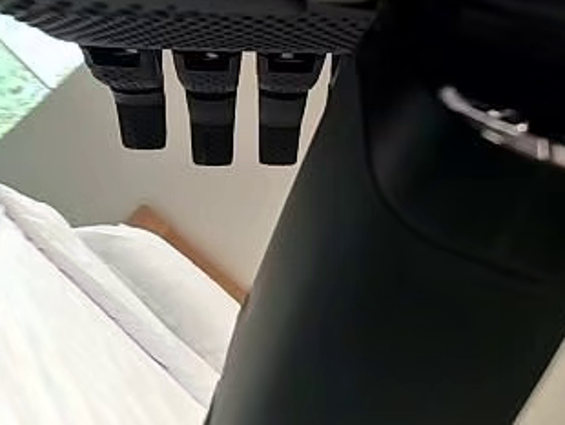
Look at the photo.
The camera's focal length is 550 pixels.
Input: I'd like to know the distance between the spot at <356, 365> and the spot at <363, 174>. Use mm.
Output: Approximately 25 millimeters.
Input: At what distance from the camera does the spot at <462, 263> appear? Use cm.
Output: Approximately 6.2 centimeters.
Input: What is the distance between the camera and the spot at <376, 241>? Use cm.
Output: Approximately 6.4 centimeters.
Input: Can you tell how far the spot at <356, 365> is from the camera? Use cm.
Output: Approximately 7.2 centimeters.
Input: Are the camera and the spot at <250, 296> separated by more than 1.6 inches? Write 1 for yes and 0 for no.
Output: 1
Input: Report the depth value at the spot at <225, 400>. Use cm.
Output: Approximately 9.2 centimeters.
